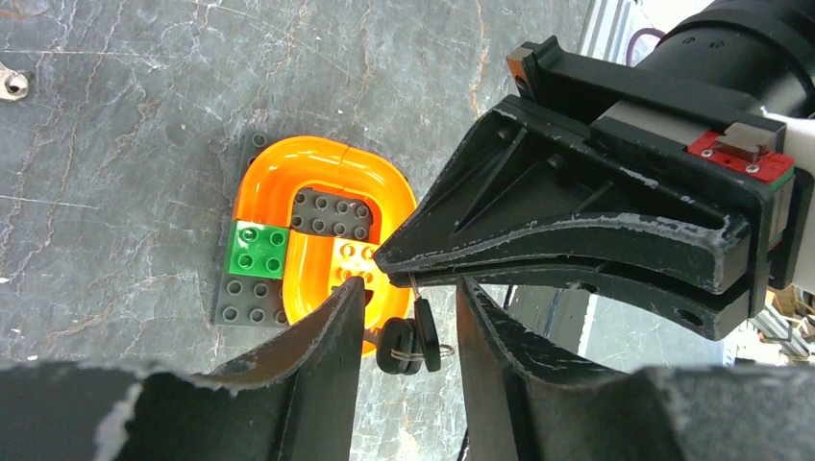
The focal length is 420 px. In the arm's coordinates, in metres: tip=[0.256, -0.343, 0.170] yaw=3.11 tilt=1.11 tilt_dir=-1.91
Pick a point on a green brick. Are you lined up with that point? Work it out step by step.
Green brick: at (259, 242)
Spot straight below the gripper: (301, 288)
Error right in the picture ≈ -0.028 m
Error up in the picture ≈ 0.026 m
Picture right, in the arm's axes = (cos(yaw), sin(yaw)) = (cos(3.11), sin(3.11)) = (-1.000, 0.032)
Picture up, in the arm's axes = (-sin(yaw), cos(yaw)) = (-0.032, -1.000)
Move = error right · picture right + error up · picture up = -0.028 · (-1.000, 0.032) + 0.026 · (-0.032, -1.000) = (0.027, -0.027) m
Target = tip + move = (0.256, -0.343) + (0.027, -0.027) = (0.283, -0.370) m
Length of the move = √(0.027² + (-0.027)²) = 0.038 m
Lined up (within 0.02 m)? 0.038 ≥ 0.02, so no
